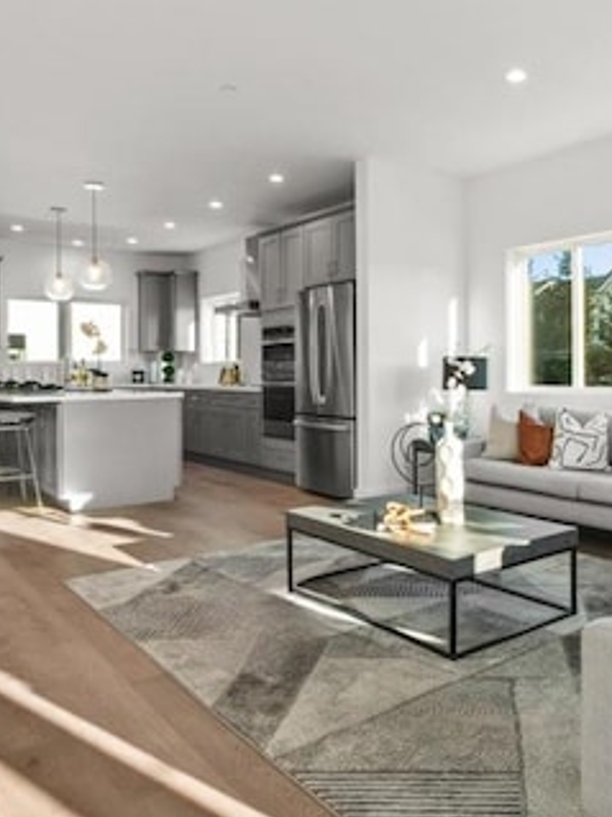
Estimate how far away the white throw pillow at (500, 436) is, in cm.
560.7
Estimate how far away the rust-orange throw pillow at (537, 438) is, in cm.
541.8
